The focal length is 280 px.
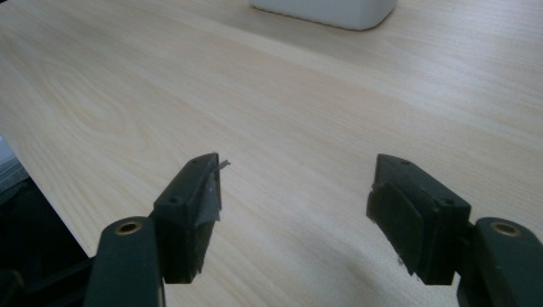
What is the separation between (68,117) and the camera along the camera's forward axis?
225 millimetres

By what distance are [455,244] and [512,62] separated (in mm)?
195

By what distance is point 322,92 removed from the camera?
0.20 meters

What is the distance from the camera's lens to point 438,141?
16.3 centimetres

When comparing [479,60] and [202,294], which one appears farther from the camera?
[479,60]

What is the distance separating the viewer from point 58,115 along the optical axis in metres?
0.23

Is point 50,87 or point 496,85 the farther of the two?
point 50,87

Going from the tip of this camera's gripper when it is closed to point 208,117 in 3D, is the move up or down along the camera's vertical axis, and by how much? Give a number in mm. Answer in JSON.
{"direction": "up", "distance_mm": 33}

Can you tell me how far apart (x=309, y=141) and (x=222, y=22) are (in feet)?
0.59

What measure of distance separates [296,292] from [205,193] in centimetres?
7.7

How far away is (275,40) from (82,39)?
8.70 inches

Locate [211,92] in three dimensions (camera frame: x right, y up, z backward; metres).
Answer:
(-0.046, 0.047, -0.218)

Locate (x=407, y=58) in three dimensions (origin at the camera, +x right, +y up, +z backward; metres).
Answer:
(0.104, 0.072, -0.210)

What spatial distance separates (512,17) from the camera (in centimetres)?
22.2

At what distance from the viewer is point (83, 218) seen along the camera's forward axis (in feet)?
0.54

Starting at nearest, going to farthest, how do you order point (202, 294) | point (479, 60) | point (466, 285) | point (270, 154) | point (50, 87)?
point (466, 285), point (202, 294), point (270, 154), point (479, 60), point (50, 87)

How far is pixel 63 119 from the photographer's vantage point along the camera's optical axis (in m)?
0.22

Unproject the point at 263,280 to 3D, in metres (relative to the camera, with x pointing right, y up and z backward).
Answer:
(-0.004, -0.060, -0.131)

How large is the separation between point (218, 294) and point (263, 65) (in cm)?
17.1

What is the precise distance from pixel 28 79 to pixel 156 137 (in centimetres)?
18.1

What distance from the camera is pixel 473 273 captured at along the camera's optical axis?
0.210 ft

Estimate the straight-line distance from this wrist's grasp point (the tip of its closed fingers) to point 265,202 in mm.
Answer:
49

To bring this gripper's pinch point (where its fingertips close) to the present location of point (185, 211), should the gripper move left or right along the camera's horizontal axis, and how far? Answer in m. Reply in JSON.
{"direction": "left", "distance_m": 0.029}

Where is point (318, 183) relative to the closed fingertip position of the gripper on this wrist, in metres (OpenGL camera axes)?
(0.018, -0.011, -0.045)

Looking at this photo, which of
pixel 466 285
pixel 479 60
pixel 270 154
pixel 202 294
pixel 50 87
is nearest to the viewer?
pixel 466 285

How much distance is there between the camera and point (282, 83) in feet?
0.70
